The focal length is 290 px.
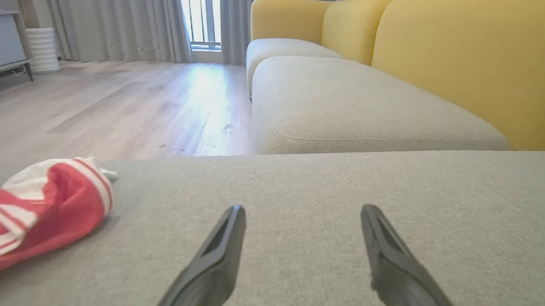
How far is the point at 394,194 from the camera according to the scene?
0.280 meters

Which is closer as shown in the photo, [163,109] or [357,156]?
[357,156]

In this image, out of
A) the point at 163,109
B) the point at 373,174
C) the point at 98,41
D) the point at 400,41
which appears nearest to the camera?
the point at 373,174

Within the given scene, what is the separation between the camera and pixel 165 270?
0.196m

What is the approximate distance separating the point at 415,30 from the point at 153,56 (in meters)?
3.119

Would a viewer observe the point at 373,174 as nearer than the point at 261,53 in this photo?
Yes

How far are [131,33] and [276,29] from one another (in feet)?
5.742

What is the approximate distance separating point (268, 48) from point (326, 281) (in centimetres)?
179.5

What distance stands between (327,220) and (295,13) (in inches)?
106.07

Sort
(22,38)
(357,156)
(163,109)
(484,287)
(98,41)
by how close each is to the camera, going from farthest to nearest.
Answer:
(98,41)
(22,38)
(163,109)
(357,156)
(484,287)

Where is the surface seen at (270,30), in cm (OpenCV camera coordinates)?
(-1.0, -105.0, 270.5)

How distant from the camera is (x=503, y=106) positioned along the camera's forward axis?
0.692 m

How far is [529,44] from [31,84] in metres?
3.016

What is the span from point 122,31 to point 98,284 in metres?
3.844

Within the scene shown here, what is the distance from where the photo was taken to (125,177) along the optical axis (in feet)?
1.083

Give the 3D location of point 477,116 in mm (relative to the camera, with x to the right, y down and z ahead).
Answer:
(525, -95, 716)

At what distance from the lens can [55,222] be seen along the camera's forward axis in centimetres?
21.5

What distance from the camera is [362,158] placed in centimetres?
38.1

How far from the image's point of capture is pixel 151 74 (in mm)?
2917

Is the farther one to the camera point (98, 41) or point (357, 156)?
point (98, 41)

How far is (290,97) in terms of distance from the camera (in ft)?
2.517

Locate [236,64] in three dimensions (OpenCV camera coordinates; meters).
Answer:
(-0.408, -1.015, 3.597)

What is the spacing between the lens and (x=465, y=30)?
861 mm
